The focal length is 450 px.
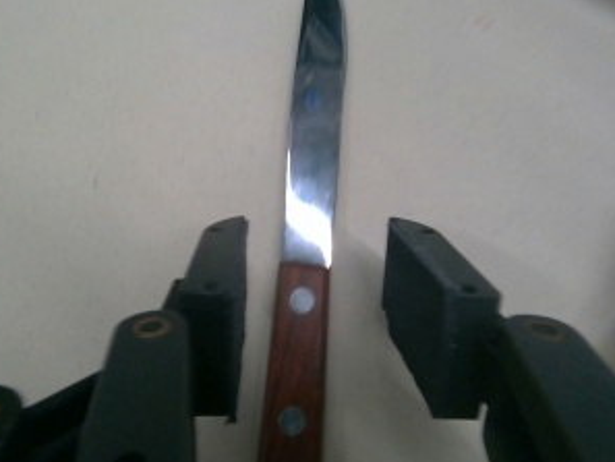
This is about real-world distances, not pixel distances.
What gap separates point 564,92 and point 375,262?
7.2 cm

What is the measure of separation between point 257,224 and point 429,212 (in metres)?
0.046

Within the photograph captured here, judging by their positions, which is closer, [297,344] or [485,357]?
[485,357]

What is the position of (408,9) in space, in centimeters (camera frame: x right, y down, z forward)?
(3.1, -6.8, 13.9)

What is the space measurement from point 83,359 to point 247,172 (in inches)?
2.65

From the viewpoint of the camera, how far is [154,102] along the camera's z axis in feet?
0.441

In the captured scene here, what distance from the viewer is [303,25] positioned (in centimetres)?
13.5

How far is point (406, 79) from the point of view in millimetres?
133

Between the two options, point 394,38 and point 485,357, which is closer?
point 485,357

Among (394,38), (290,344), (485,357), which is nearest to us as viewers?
(485,357)

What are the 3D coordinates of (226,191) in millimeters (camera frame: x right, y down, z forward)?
(-23, -11, 126)

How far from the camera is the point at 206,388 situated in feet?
0.244

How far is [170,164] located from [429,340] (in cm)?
8.9

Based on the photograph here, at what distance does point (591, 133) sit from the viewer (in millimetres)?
126

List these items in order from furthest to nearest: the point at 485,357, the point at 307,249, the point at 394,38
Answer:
the point at 394,38, the point at 307,249, the point at 485,357

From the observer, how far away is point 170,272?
0.397 feet

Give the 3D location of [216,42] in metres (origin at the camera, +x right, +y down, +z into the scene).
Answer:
(-0.029, -0.059, 0.139)

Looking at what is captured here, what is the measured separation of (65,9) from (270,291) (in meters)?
0.124

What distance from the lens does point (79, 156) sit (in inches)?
5.17

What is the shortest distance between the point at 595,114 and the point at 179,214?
0.117 m

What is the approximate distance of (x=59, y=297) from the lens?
120mm

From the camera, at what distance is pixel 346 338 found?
0.107 m

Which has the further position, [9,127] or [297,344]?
[9,127]
